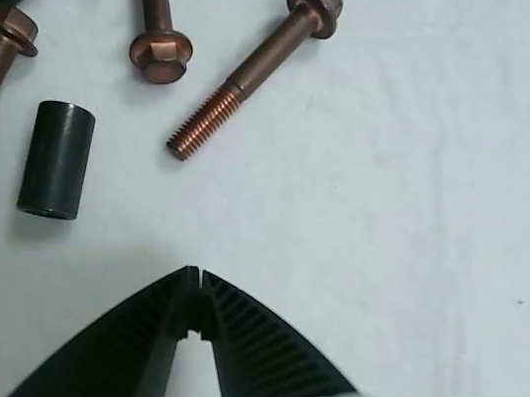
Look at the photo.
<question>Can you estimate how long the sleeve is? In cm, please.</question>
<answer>3.4 cm</answer>
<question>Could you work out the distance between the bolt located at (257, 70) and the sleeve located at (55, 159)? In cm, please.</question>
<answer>6.8 cm</answer>
